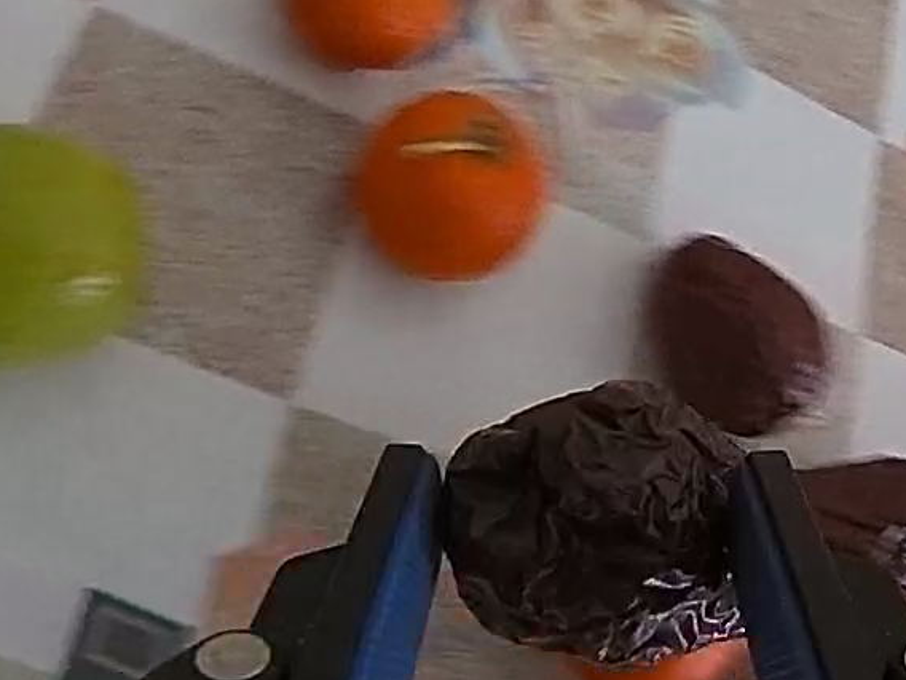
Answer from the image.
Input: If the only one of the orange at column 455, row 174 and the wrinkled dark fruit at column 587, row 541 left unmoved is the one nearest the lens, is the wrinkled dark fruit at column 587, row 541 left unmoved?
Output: yes
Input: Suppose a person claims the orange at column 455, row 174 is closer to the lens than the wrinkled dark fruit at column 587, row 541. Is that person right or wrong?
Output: wrong
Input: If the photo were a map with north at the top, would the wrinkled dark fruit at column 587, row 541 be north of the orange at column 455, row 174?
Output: no
